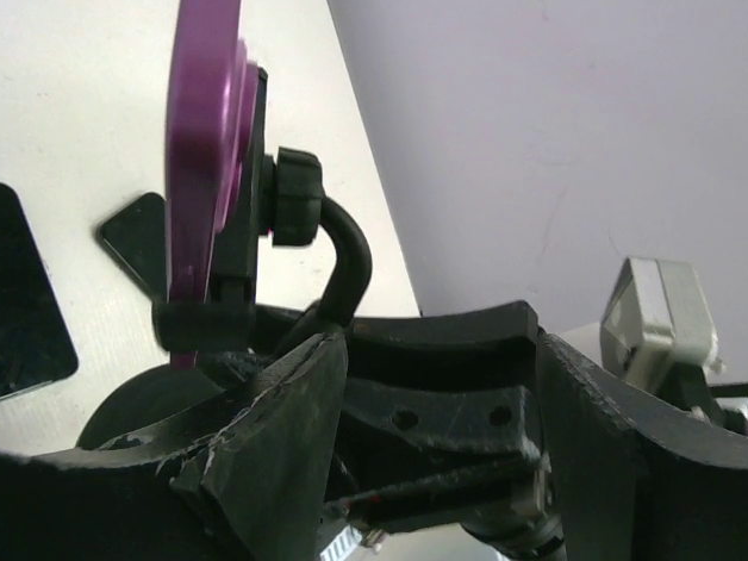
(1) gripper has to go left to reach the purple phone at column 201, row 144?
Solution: Yes.
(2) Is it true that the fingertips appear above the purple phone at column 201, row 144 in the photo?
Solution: No.
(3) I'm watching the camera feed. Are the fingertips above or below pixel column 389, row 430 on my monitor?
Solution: Above.
